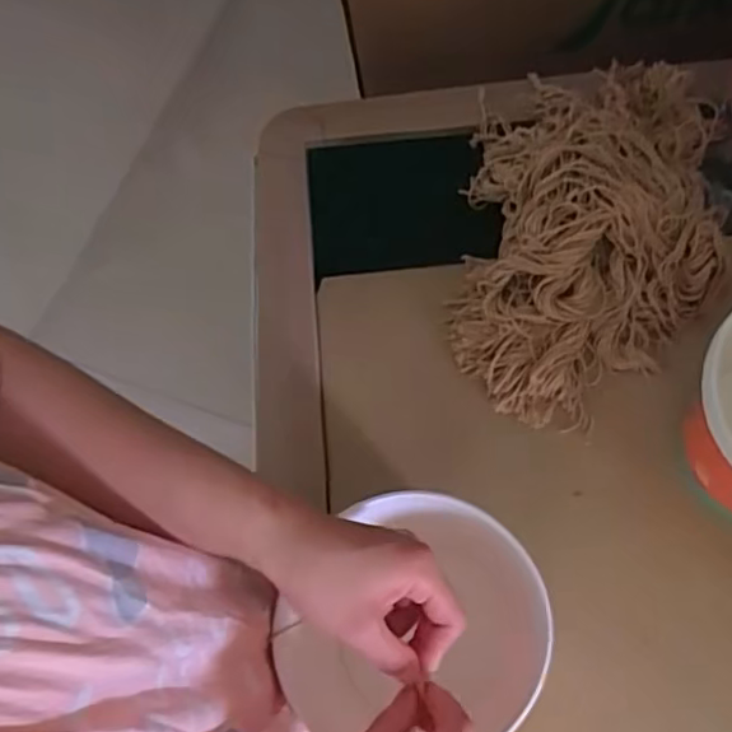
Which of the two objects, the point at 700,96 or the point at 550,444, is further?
the point at 700,96

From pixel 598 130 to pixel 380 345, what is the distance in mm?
254

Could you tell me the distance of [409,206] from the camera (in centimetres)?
70.9

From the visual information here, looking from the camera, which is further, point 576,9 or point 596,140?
point 576,9

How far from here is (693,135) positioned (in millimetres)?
620

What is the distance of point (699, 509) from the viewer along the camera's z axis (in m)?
0.559

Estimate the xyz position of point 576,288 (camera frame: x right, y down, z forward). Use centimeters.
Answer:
(17.0, -6.1, 58.5)

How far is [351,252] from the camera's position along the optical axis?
28.48 inches

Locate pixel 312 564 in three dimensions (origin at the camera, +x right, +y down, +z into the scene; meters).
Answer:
(-0.024, 0.097, 0.366)

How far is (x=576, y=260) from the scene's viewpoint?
57.4cm

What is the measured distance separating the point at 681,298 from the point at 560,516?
0.669 feet

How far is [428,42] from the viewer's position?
2.777ft

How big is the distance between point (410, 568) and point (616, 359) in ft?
1.030

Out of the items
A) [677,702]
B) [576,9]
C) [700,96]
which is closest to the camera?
[677,702]

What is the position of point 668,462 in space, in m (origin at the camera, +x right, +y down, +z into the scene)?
(0.244, 0.077, 0.563)

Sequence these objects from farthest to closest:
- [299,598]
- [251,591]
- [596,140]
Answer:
[596,140] > [251,591] > [299,598]

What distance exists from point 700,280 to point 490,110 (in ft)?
0.861

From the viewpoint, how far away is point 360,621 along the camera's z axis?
36.6 cm

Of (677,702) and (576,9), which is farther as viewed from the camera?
(576,9)

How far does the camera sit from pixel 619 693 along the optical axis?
0.547 meters

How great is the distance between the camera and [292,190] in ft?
2.413

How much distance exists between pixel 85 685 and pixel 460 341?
40.7 cm

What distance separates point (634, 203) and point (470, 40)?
0.355 meters
